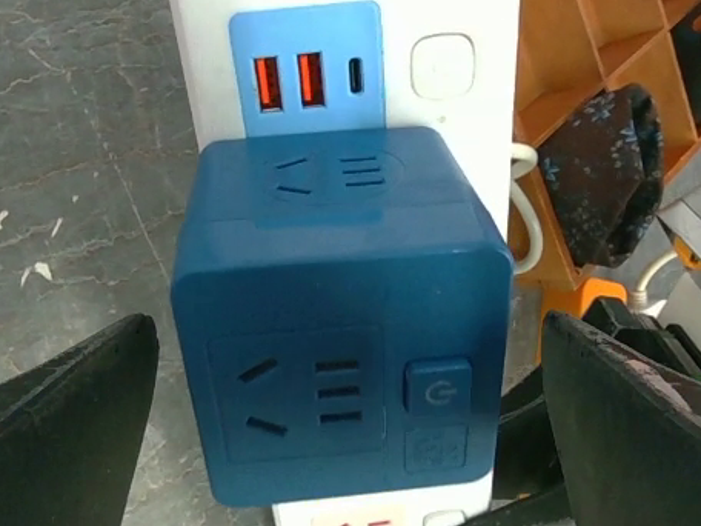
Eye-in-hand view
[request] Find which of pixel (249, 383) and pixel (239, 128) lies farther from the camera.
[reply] pixel (239, 128)
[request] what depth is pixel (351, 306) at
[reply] 11.4cm
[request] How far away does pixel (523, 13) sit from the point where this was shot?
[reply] 39.3cm
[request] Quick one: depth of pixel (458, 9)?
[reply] 14.9cm
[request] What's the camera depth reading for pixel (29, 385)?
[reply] 10.3cm
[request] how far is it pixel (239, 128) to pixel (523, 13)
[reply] 29.6cm
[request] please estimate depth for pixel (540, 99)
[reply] 40.0cm
